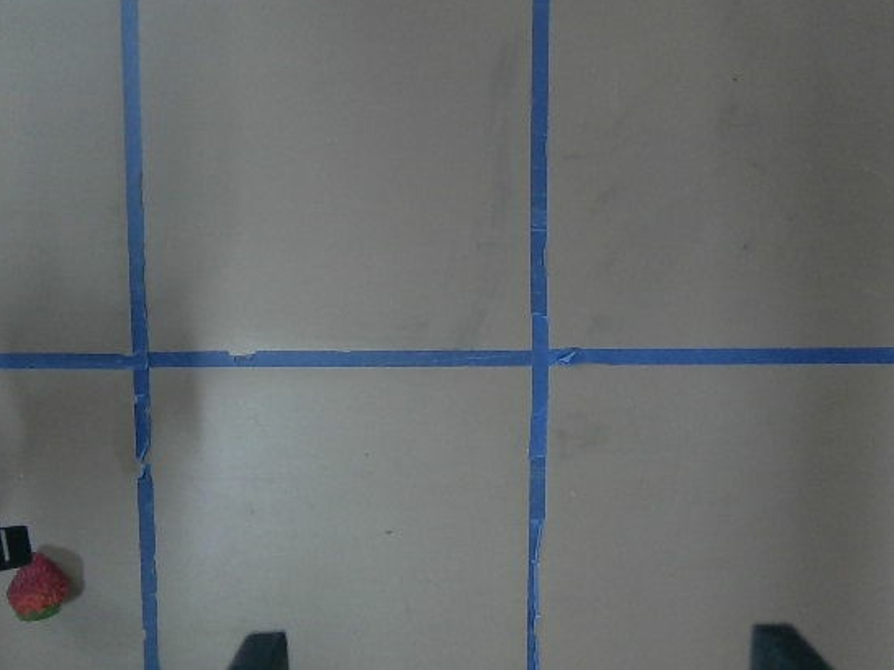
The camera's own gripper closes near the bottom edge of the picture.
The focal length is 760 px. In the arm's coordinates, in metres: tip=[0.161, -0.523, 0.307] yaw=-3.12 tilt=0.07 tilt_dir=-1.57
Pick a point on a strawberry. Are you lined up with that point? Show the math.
Strawberry: at (38, 590)
Spot straight below the gripper: (482, 452)
Offset right in the picture: about -0.267 m
Offset up in the picture: about -0.075 m
Picture right, in the arm's axes = (cos(yaw), sin(yaw)) = (cos(-3.12), sin(-3.12)) = (-1.000, -0.022)
Picture up, in the arm's axes = (-sin(yaw), cos(yaw)) = (0.022, -1.000)
Move = offset right * picture right + offset up * picture up = -0.267 * (-1.000, -0.022) + (-0.075) * (0.022, -1.000) = (0.265, 0.081) m
Target = tip + move = (0.161, -0.523) + (0.265, 0.081) = (0.426, -0.442) m
Distance to move = sqrt(0.265^2 + 0.081^2) = 0.277 m
Lined up (within 0.02 m)? 0.277 >= 0.02, so no
